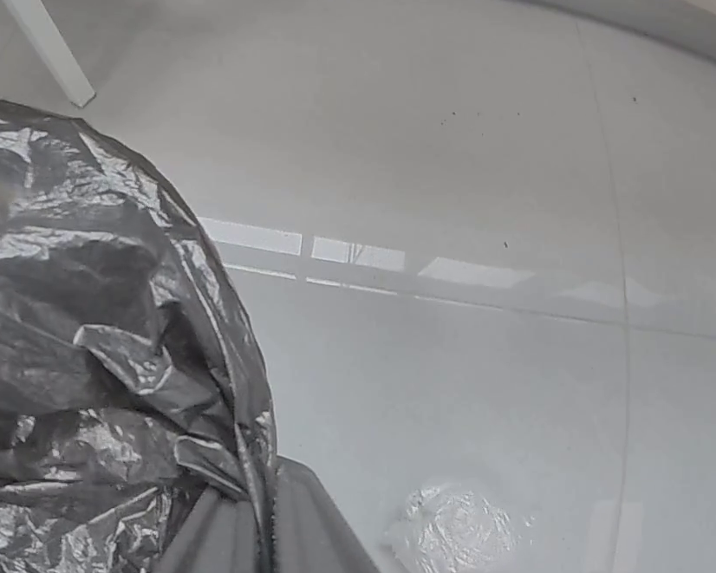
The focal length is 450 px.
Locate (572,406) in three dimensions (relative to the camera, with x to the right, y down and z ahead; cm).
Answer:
(20.5, 11.4, 41.6)

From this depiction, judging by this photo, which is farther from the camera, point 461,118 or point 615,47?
point 615,47

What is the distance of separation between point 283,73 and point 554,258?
0.352 meters

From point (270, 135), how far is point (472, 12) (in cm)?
34.0

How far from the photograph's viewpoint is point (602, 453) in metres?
0.409

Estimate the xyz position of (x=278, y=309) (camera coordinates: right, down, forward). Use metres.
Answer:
(-0.070, 0.021, 0.397)

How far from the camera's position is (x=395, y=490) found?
372 millimetres

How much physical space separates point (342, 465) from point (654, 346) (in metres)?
0.340

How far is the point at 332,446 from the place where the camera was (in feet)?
1.229

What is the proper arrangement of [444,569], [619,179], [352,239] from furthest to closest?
1. [619,179]
2. [352,239]
3. [444,569]

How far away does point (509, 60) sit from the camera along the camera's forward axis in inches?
20.48

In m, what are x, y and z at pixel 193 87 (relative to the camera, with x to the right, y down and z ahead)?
(-0.178, -0.223, 0.445)

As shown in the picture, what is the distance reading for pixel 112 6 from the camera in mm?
465

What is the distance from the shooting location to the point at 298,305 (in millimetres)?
401

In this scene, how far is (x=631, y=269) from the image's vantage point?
0.464 metres

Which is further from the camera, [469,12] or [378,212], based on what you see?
[469,12]

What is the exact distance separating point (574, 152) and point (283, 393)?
412 mm

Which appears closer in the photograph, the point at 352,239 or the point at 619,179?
the point at 352,239

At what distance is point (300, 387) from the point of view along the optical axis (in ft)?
1.253

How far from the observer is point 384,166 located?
1.478ft

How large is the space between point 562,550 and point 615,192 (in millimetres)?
371

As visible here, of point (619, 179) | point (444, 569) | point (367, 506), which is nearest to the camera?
point (444, 569)

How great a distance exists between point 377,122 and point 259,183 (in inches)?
5.73
